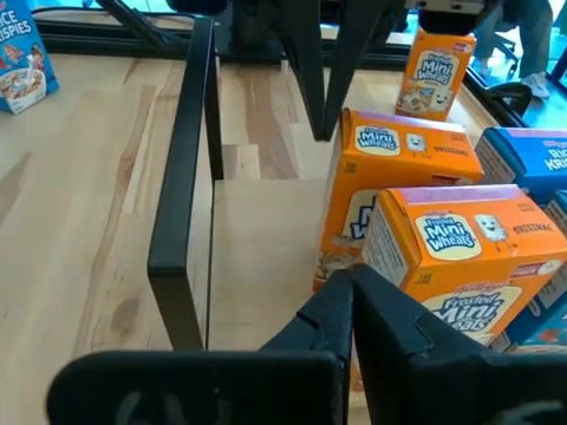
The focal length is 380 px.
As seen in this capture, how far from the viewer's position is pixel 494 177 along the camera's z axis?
0.203 metres

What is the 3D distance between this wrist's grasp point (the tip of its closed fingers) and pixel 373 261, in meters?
0.070

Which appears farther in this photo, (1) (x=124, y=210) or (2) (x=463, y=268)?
(1) (x=124, y=210)

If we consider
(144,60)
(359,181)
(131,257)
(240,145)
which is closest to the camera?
(359,181)

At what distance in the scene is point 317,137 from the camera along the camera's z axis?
203 mm

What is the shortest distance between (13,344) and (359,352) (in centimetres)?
28.3

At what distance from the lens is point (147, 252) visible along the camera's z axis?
342 millimetres

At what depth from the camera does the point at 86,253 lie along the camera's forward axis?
33.8 centimetres

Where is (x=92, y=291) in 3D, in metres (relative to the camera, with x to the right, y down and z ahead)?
(-0.148, 0.061, 0.312)

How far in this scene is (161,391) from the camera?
3.8 cm

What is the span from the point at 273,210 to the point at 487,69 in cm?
337.9

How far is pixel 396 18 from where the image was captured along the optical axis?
0.674 ft

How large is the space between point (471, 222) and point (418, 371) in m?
0.115

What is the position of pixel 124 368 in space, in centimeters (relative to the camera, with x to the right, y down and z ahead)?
(-1.5, 1.5, 3.7)

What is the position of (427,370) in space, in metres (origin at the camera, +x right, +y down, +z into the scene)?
(0.020, 0.022, 0.051)

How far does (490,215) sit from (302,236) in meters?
0.169

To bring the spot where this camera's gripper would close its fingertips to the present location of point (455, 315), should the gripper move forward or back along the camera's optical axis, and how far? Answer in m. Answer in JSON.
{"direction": "forward", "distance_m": 0.055}

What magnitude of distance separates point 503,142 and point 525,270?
0.279 ft

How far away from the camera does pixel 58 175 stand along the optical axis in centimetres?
40.5

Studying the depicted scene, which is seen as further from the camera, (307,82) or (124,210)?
(124,210)

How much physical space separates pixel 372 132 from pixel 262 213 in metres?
0.149

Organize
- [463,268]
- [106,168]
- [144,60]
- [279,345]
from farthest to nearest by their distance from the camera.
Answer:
[144,60] > [106,168] > [463,268] > [279,345]

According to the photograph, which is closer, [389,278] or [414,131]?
[389,278]

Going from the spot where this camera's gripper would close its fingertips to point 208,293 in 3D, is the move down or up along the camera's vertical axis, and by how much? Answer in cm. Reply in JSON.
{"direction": "down", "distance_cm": 3.6}

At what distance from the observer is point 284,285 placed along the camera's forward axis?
10.78 inches

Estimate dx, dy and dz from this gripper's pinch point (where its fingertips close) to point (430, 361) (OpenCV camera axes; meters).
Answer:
(0.002, 0.003, -0.053)

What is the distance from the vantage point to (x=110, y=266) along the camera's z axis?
330 mm
